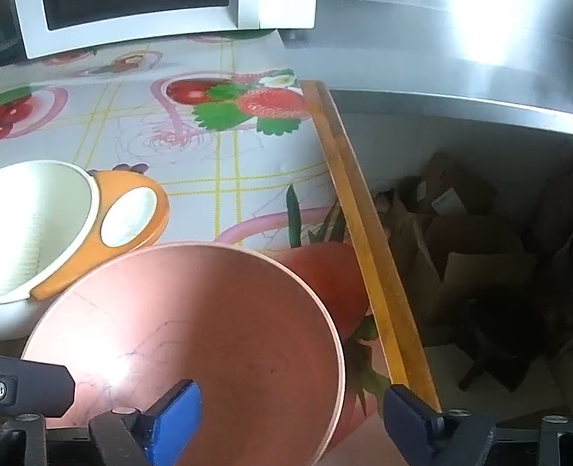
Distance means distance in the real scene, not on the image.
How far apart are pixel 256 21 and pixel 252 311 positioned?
1.749 feet

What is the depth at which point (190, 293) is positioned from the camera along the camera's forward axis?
0.18 metres

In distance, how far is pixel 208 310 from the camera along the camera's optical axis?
0.18 metres

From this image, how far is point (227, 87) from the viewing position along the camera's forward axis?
1.399ft

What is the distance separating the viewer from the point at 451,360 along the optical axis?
1049 mm

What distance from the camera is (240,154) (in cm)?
33.9

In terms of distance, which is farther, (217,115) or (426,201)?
(426,201)

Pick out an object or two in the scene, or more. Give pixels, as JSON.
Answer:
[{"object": "pink bowl", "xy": [196, 370]}]

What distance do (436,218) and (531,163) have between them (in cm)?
41.9

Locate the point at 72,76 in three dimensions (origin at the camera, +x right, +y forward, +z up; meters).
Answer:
(-0.269, 0.488, 0.205)

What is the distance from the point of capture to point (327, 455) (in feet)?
0.53

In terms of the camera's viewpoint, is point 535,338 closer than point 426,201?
Yes

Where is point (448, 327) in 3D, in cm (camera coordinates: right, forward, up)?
(42.8, 108.4, -24.1)

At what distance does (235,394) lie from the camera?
0.485 feet

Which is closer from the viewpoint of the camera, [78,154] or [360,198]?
[360,198]

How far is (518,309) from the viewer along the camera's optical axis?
1.02 m

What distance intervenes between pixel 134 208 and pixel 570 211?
4.411ft

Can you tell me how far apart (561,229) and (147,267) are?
1.32 metres
